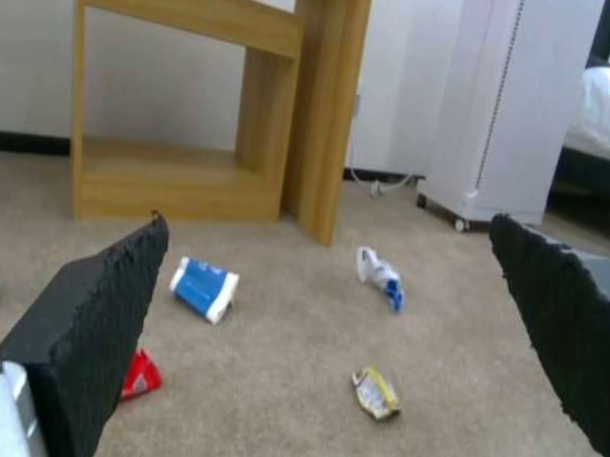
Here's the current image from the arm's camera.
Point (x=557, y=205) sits two hundred fifty-seven centimetres from the camera.
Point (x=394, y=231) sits one hundred forty-four centimetres from the camera.
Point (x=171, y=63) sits one hundred forty-five centimetres from the camera.
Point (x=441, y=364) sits seventy-nine centimetres from the camera.
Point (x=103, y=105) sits one hundred thirty-seven centimetres from the camera.
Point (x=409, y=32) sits one hundred ninety-five centimetres from the camera.
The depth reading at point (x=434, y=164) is one hundred seventy-three centimetres.
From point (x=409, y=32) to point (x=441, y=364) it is one hundred fifty centimetres.
